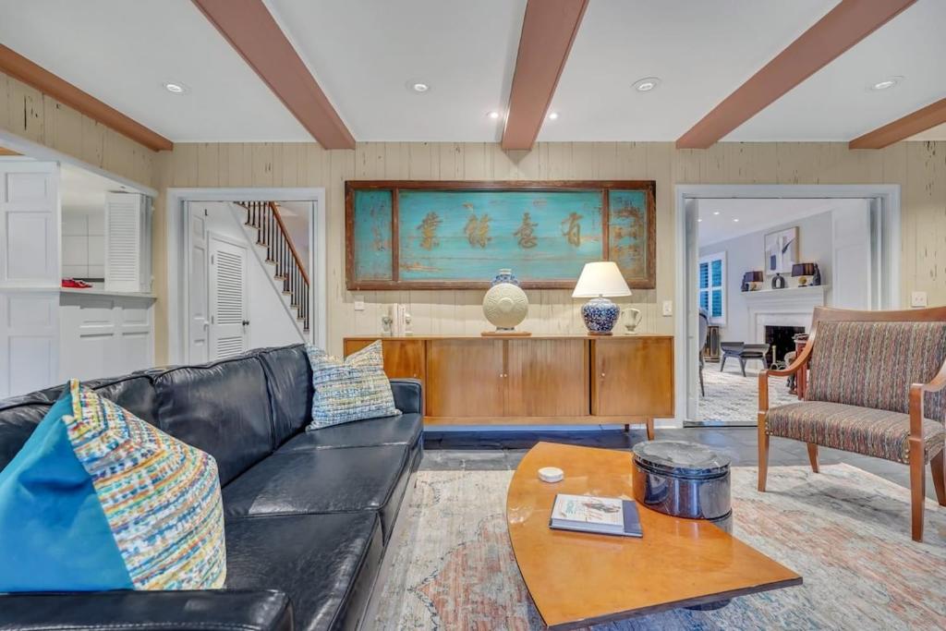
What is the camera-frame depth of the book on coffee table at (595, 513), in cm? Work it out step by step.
Edge pixels: (551, 512), (639, 519)
True size parallel to the image plane: about 25.5 cm
Size in the image = sqrt((639 - 551)^2 + (519 - 512)^2) = 88 px
Focal length: about 420 px
Depth = focal length * true size / size in the image = 420 * 25.5 / 88 = 121.7 cm
